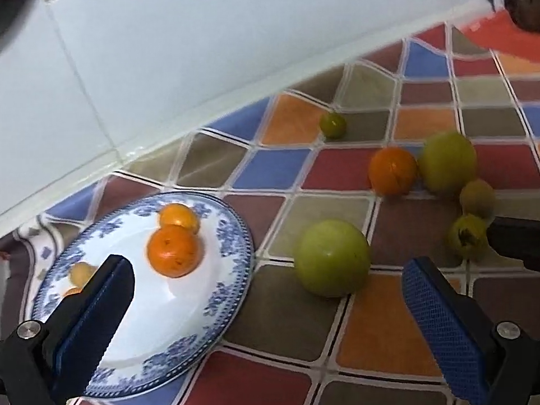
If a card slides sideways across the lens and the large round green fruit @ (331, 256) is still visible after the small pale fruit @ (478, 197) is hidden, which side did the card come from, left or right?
right

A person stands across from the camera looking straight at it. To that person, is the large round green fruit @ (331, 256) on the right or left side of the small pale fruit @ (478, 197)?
right

